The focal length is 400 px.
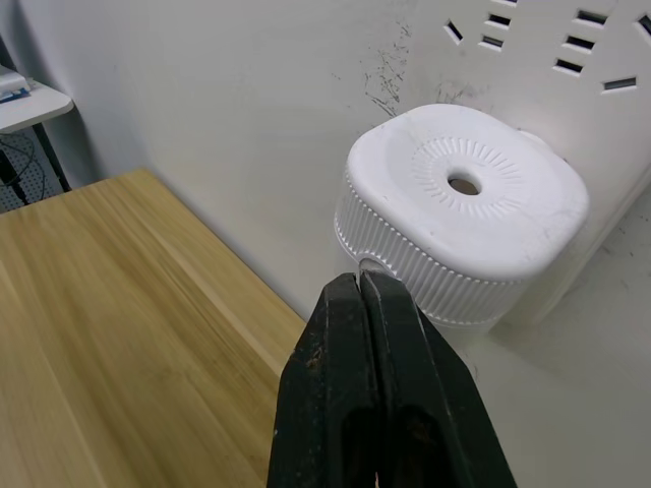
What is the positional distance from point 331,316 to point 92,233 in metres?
0.461

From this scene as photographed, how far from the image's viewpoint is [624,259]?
0.126m

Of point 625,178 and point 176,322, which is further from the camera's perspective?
point 176,322

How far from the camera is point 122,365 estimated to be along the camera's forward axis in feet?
1.061

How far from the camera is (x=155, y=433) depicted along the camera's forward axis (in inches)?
11.22

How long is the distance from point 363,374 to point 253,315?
319mm

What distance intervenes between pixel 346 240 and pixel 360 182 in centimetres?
1.8

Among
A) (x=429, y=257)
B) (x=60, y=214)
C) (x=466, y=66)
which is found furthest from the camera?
(x=60, y=214)

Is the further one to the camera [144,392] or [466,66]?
[144,392]

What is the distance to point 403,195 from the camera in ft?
0.314

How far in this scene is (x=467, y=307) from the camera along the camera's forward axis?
9.5 centimetres

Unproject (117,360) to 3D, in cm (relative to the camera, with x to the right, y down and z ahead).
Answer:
(-17.8, 9.4, 32.6)

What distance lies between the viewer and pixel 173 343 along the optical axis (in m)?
0.341

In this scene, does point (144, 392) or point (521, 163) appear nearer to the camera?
point (521, 163)

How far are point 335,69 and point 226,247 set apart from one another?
0.910 ft

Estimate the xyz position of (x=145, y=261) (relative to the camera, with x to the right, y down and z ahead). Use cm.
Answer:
(-19.4, 1.5, 41.2)

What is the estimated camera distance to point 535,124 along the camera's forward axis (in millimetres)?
122

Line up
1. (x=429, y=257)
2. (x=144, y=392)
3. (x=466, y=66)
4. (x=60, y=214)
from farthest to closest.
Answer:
1. (x=60, y=214)
2. (x=144, y=392)
3. (x=466, y=66)
4. (x=429, y=257)

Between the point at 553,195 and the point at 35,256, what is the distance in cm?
48.4

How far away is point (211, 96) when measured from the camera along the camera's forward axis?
1.036ft

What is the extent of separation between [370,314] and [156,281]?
0.366 meters

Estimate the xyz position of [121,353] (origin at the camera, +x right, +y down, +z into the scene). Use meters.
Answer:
(-0.177, 0.090, 0.331)

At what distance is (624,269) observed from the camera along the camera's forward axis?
12.7 centimetres
